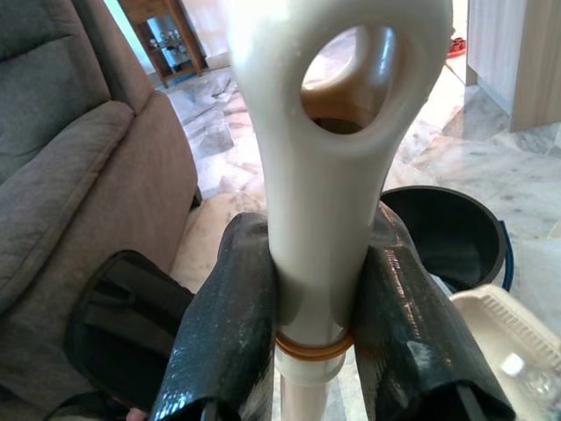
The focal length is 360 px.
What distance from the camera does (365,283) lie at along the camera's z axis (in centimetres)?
7.0

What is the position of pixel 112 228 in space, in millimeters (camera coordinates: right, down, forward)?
(-385, 42, 828)

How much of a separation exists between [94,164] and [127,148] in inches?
5.01

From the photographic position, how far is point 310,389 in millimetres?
116

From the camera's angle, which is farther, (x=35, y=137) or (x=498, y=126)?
(x=498, y=126)

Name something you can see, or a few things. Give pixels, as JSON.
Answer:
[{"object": "white loop-topped broom handle", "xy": [329, 131]}]

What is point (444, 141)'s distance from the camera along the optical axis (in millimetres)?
1233

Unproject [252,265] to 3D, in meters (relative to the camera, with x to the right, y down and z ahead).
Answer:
(-0.005, 0.010, 0.066)

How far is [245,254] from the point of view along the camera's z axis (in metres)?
0.07

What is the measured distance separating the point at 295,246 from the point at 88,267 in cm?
77.2

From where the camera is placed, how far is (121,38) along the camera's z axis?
3.472 ft

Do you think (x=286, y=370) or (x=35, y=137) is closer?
(x=286, y=370)

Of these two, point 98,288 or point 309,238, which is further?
point 98,288

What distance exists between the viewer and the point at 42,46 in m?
0.87

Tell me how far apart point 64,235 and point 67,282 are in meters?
0.09

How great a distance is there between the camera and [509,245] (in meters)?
0.61

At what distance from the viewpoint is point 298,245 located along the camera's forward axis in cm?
6.9

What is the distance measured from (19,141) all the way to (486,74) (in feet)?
4.83
